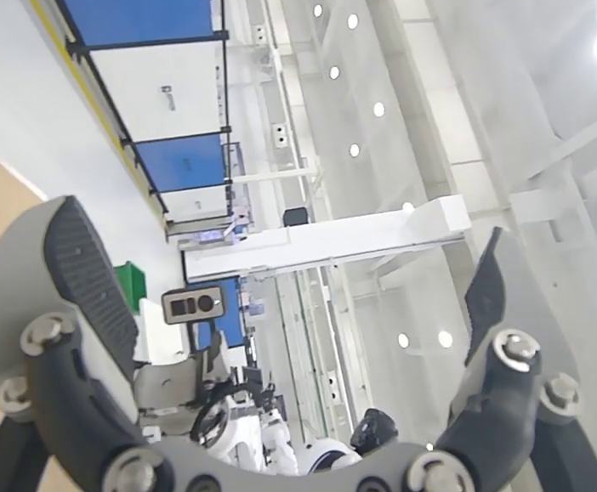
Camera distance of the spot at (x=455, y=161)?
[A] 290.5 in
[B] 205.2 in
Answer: B
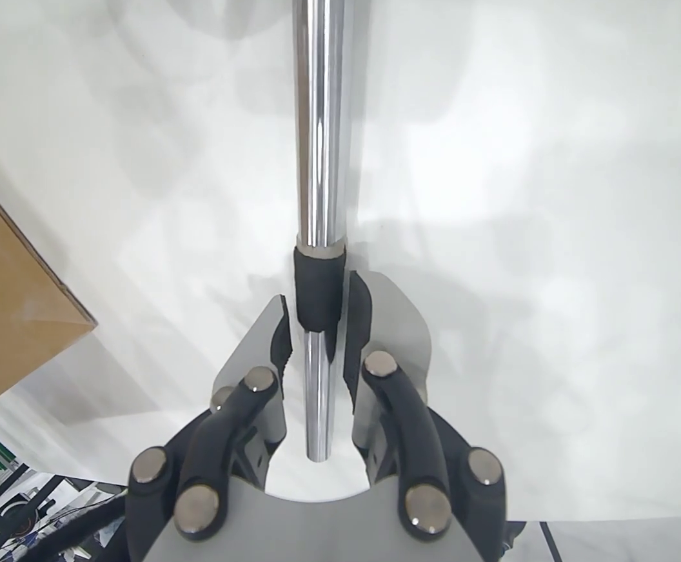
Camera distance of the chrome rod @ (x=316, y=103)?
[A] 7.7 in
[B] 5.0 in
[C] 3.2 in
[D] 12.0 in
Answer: C
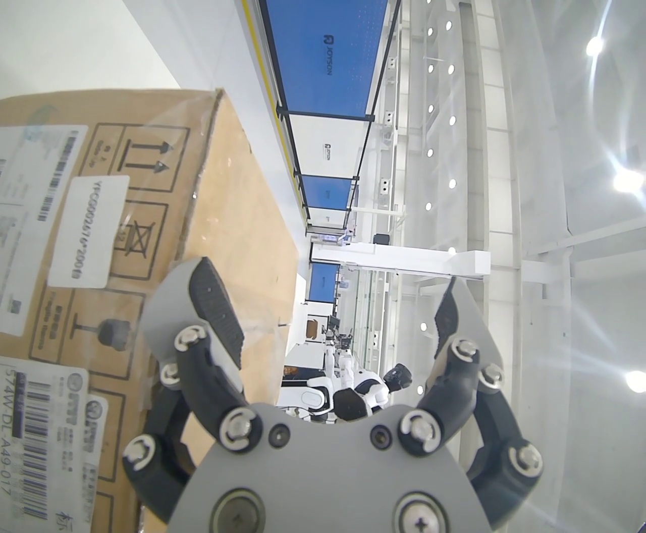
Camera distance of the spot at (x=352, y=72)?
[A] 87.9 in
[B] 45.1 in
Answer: A
